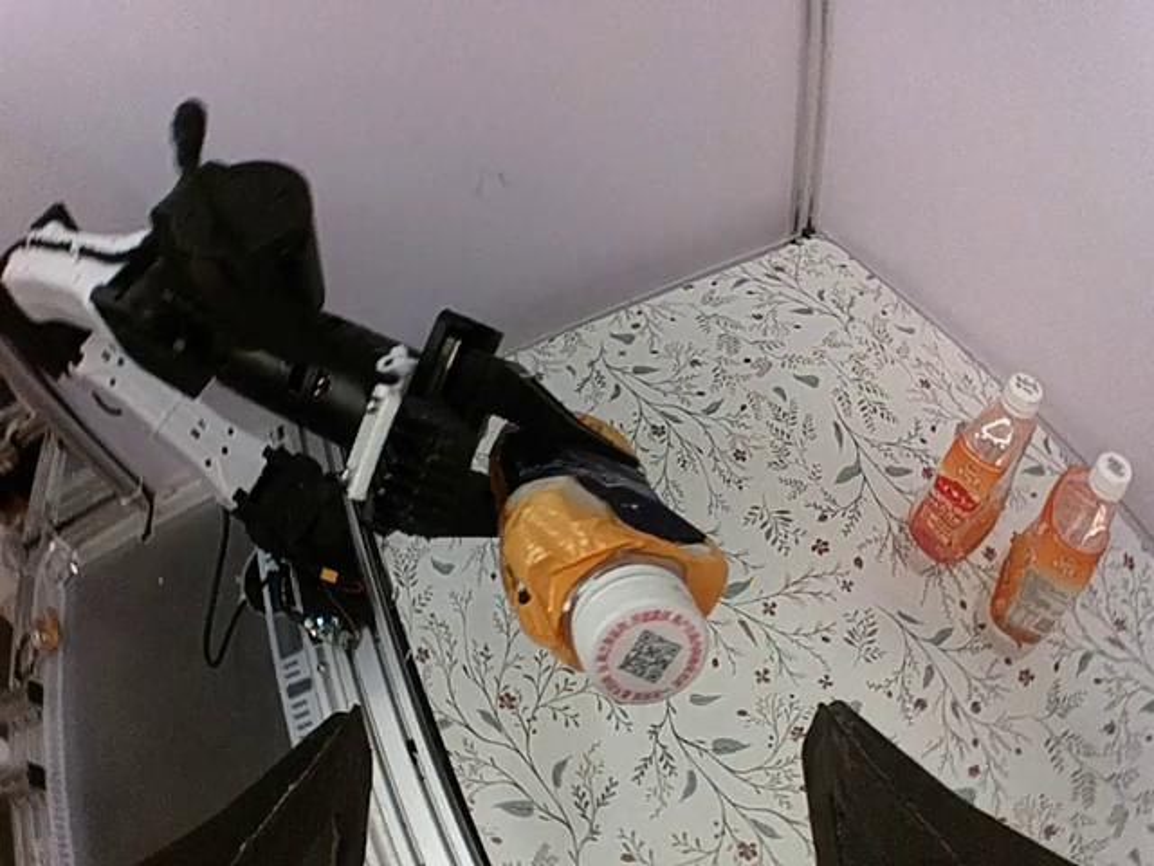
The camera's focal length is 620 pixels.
### If the photo were cut along a vertical line running between the bottle near (951, 522) and the white cap near (639, 630), which piece would hold the bottle near (951, 522), the left or right one?
A. left
B. right
B

### If this photo were rotated 90 degrees clockwise, would the bottle near (951, 522) be below or above the white cap near (639, 630)?
A. above
B. below
B

